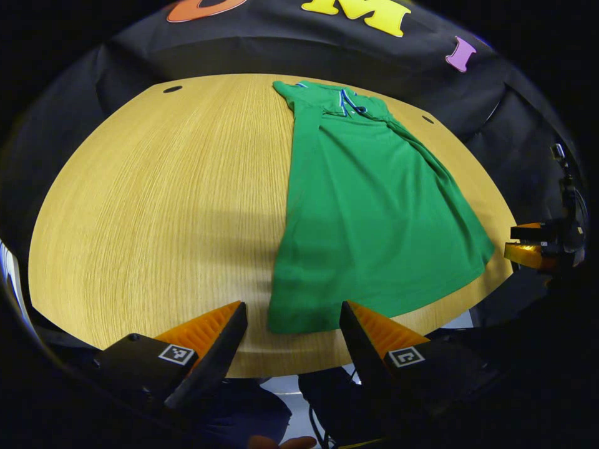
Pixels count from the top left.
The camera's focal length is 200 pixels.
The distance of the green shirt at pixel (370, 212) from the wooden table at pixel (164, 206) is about 21.2cm.
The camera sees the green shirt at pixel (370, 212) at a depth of 20.2cm.
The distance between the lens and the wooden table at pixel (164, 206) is 16.5cm.
